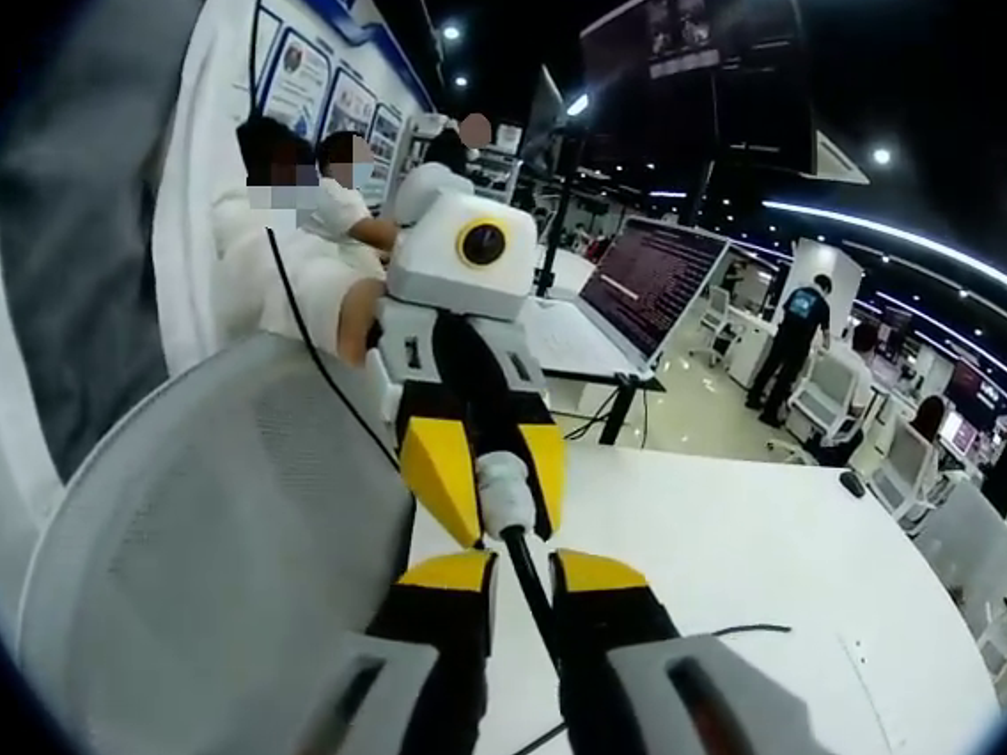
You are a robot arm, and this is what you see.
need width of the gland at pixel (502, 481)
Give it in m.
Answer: I'd put it at 0.018 m.
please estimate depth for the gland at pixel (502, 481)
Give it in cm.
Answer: It's about 13.1 cm away.
